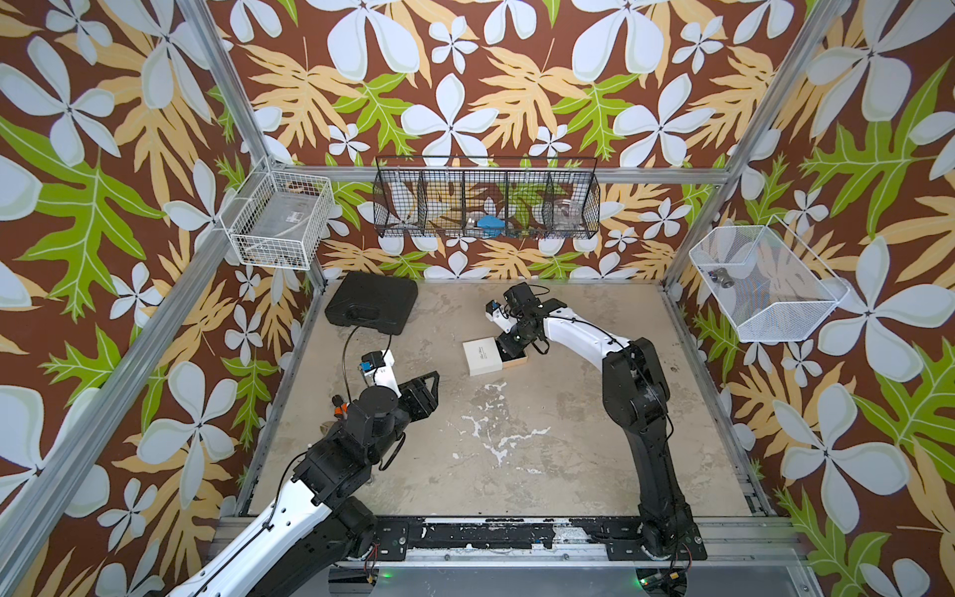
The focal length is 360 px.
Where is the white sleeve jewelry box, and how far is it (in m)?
(482, 355), 1.007 m
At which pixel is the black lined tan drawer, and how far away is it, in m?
(520, 357), 1.008 m
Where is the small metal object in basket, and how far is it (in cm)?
(720, 275), 87.3 cm
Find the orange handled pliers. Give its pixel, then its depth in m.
(339, 407), 0.933 m
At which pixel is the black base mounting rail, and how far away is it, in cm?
(621, 539), 75.7 cm
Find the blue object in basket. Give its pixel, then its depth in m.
(491, 225), 0.956 m
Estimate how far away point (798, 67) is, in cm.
75.1
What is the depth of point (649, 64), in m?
0.774
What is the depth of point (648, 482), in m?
0.638
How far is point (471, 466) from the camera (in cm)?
85.8
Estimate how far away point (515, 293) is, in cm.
83.2
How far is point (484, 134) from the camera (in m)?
0.885
